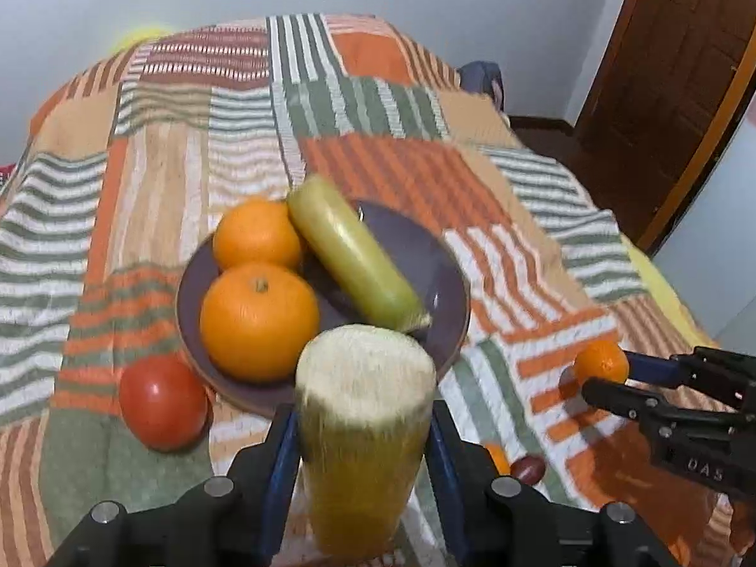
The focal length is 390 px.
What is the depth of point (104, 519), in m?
0.057
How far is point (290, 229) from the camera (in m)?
0.244
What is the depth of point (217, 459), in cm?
18.7
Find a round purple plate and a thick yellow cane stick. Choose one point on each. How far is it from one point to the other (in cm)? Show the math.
Round purple plate: at (443, 279), depth ≈ 27.1 cm
Thick yellow cane stick: at (361, 431), depth ≈ 9.2 cm
Difference across the image ≈ 7.7 cm
Depth difference = 27.1 − 9.2 = 17.9 cm
Straight-line distance = √(difference across the image² + depth difference²) = √(7.7² + 17.9²) = 19.5 cm
